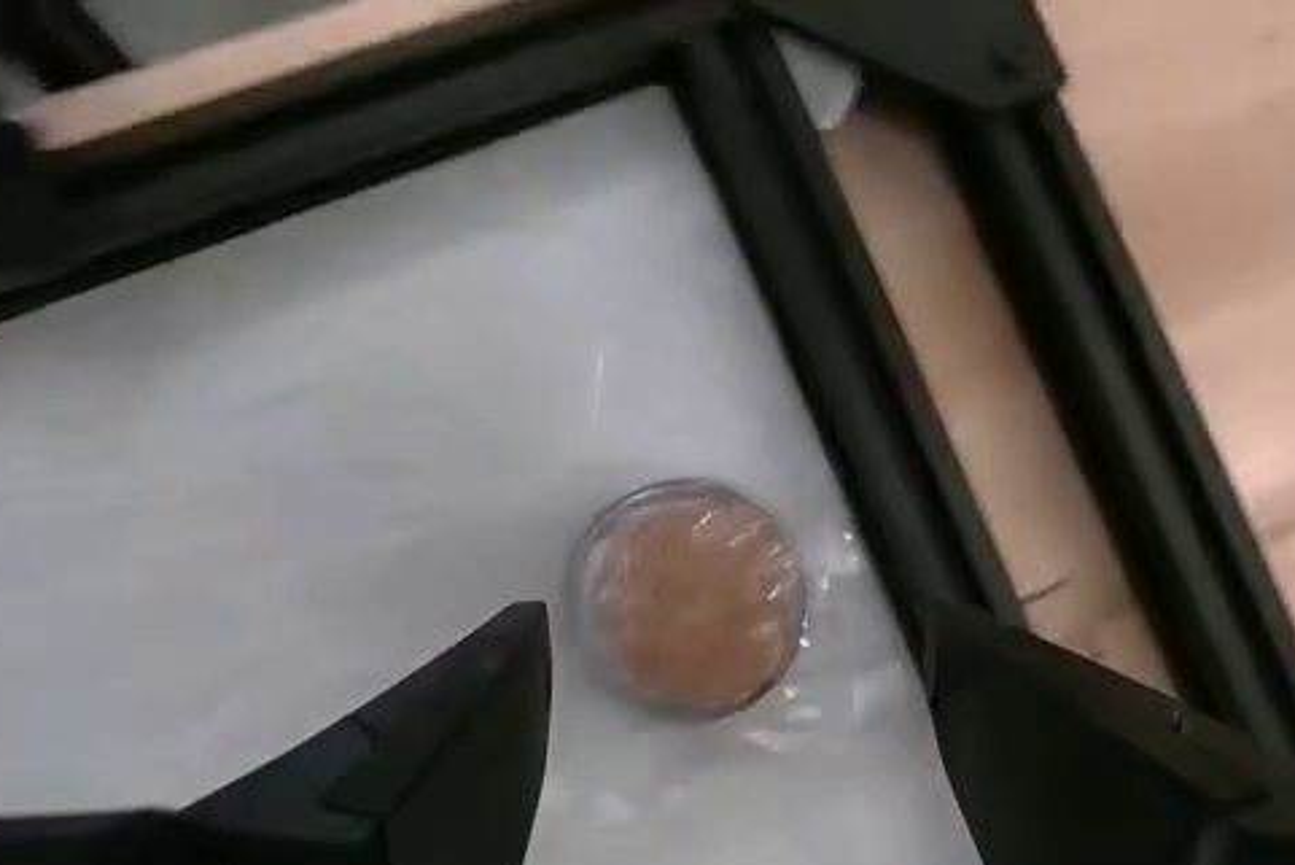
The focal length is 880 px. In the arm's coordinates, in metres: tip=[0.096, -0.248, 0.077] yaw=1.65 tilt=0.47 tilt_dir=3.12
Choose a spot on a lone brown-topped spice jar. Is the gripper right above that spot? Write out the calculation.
Lone brown-topped spice jar: at (690, 599)
Spot straight below the gripper: (712, 624)
Error right in the picture: about -0.004 m
Error up in the picture: about 0.004 m
Picture right, in the arm's axes = (cos(yaw), sin(yaw)) = (cos(1.65), sin(1.65)) = (-0.079, 0.997)
Picture up, in the arm's axes = (-sin(yaw), cos(yaw)) = (-0.997, -0.079)
Move = error right * picture right + error up * picture up = -0.004 * (-0.079, 0.997) + 0.004 * (-0.997, -0.079) = (-0.004, -0.004) m
Goal = tip + move = (0.096, -0.248) + (-0.004, -0.004) = (0.092, -0.252) m
Length of the move = sqrt((-0.004)^2 + (-0.004)^2) = 0.006 m
Lined up (within 0.02 m)? 0.006 < 0.02, so yes
